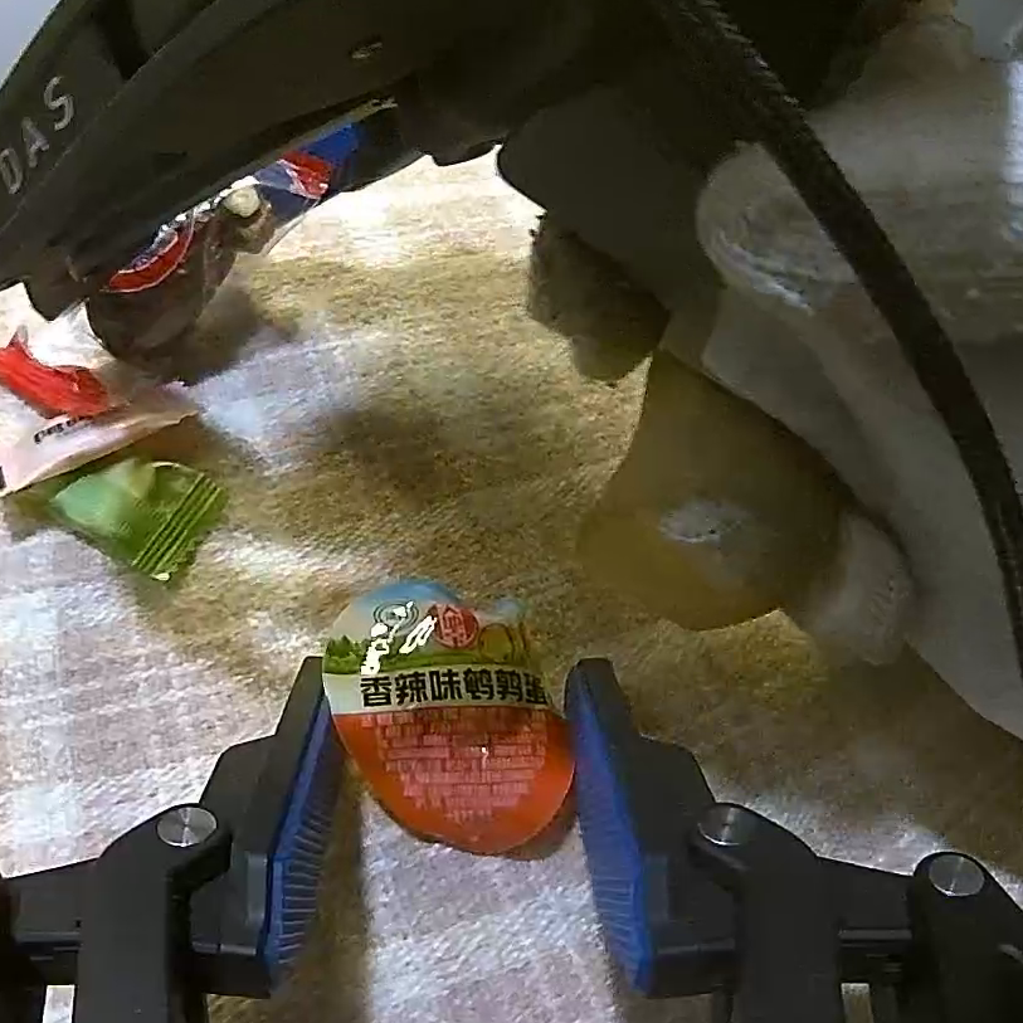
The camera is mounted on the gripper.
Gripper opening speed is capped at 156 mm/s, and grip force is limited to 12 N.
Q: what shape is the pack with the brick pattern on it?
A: rounded, egg-like
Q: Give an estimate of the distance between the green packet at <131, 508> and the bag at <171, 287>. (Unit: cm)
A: approx. 5.1 cm
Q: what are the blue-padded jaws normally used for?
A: gripping and picking up objects
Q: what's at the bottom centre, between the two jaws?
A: a snack pack with Chinese text
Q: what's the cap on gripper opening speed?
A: 156 mm/s
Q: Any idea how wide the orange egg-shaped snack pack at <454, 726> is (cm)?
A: approx. 3.1 cm
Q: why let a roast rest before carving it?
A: Resting helps the meat hold on to its juices when you cut it.
